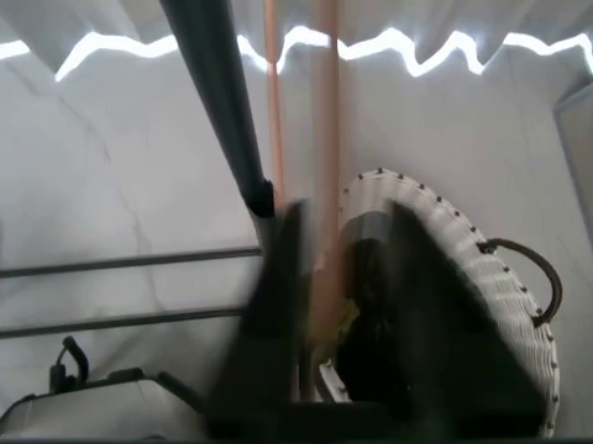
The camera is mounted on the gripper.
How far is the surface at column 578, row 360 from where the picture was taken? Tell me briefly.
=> From the lens, the surface at column 578, row 360 is about 101.0 centimetres away.
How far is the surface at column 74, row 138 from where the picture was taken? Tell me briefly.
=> From the lens, the surface at column 74, row 138 is about 109.0 centimetres away.
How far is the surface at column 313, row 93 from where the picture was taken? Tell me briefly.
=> From the lens, the surface at column 313, row 93 is about 114.5 centimetres away.
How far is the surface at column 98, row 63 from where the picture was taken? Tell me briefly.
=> From the lens, the surface at column 98, row 63 is about 112.5 centimetres away.
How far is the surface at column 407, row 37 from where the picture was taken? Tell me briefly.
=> From the lens, the surface at column 407, row 37 is about 114.5 centimetres away.
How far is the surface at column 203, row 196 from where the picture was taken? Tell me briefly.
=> From the lens, the surface at column 203, row 196 is about 107.8 centimetres away.
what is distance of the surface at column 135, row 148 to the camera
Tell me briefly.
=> In camera coordinates, the surface at column 135, row 148 has a depth of 109.3 centimetres.
